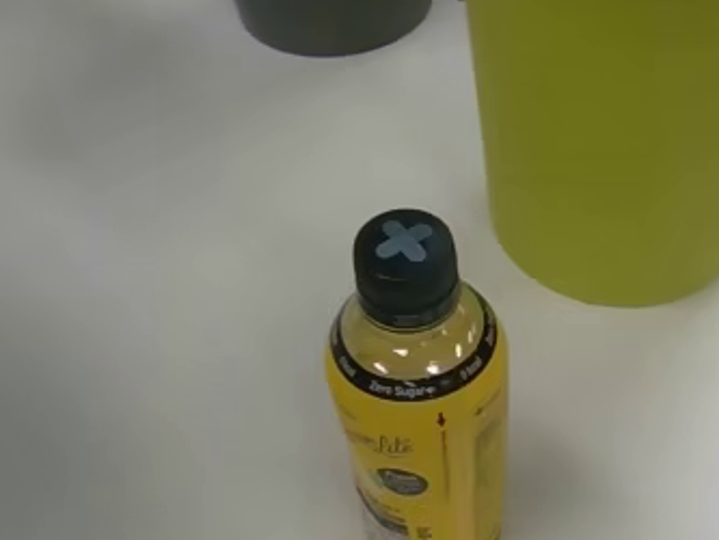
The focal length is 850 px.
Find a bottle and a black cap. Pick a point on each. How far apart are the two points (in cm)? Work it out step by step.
Bottle: at (417, 379), depth: about 26.3 cm
Black cap: at (400, 268), depth: about 24.0 cm
Offset across the image: about 3.2 cm
Depth offset = 26.3 - 24.0 = 2.3 cm
Total distance = sqrt(offset across the image^2 + depth offset^2) = sqrt(3.2^2 + 2.3^2) = 3.9 cm
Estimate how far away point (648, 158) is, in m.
0.39
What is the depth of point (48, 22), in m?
0.68
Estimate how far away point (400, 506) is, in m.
0.32
